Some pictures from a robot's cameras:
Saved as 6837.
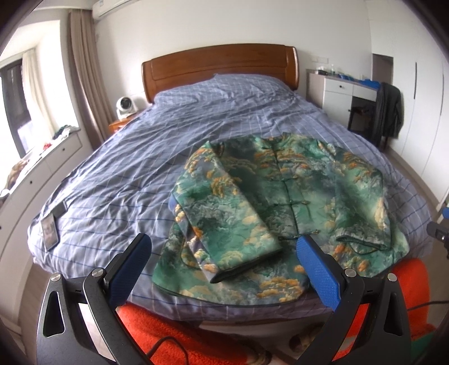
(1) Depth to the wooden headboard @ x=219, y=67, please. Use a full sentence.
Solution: From the lens, the wooden headboard @ x=219, y=67 is about 151.6 centimeters away.
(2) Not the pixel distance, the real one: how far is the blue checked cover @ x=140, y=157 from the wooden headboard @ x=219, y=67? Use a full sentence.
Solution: The distance separating the blue checked cover @ x=140, y=157 and the wooden headboard @ x=219, y=67 is roughly 146.0 centimeters.
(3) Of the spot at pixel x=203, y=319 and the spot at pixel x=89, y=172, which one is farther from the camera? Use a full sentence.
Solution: Between the spot at pixel x=89, y=172 and the spot at pixel x=203, y=319, the greater distance from the camera belongs to the spot at pixel x=89, y=172.
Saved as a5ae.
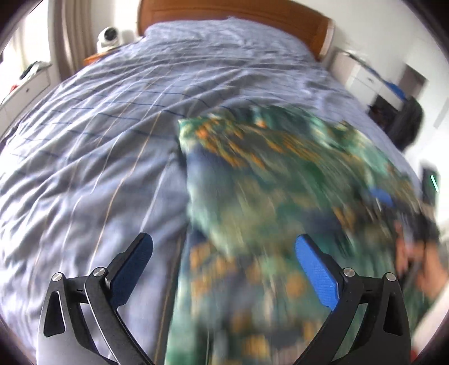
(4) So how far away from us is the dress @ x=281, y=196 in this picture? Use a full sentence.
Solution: As far as I can tell, the dress @ x=281, y=196 is 18.6 centimeters from the camera.
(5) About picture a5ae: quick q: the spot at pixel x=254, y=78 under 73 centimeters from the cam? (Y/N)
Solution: Y
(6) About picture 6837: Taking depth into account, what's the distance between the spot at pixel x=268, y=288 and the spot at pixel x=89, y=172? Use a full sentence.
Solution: Between the spot at pixel x=268, y=288 and the spot at pixel x=89, y=172, the distance is 80.0 centimeters.
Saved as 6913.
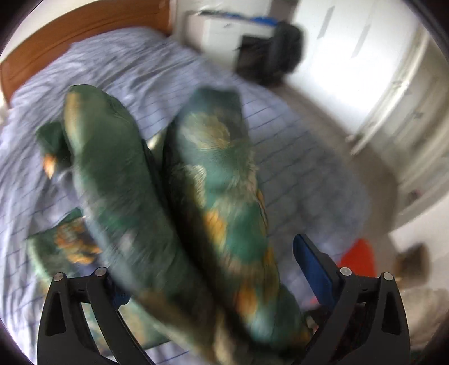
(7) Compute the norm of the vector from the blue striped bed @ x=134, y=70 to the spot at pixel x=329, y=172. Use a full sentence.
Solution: The straight-line distance between the blue striped bed @ x=134, y=70 and the spot at pixel x=329, y=172 is 93.3 centimeters.
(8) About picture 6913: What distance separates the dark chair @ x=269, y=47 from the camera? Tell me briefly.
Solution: The dark chair @ x=269, y=47 sits 134.4 centimeters from the camera.
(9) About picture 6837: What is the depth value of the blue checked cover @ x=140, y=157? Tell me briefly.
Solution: The depth of the blue checked cover @ x=140, y=157 is 63.8 centimeters.
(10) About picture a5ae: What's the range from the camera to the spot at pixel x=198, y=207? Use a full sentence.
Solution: Measured from the camera, the spot at pixel x=198, y=207 is 17.2 centimeters away.
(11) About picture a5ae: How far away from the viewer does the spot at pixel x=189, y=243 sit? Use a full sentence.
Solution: The z-distance from the camera to the spot at pixel x=189, y=243 is 15.8 centimeters.
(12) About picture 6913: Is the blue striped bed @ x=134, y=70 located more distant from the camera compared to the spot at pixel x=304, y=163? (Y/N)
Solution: Y
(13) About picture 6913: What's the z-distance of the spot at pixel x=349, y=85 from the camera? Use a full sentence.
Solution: The camera sees the spot at pixel x=349, y=85 at a depth of 125.0 centimeters.
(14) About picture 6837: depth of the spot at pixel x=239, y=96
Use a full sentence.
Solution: The z-distance from the camera to the spot at pixel x=239, y=96 is 133.9 centimeters.
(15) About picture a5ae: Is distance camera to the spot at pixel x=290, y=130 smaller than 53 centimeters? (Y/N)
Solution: Y
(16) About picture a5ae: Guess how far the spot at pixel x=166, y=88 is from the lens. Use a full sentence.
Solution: The distance between the lens and the spot at pixel x=166, y=88 is 33.4 centimeters.
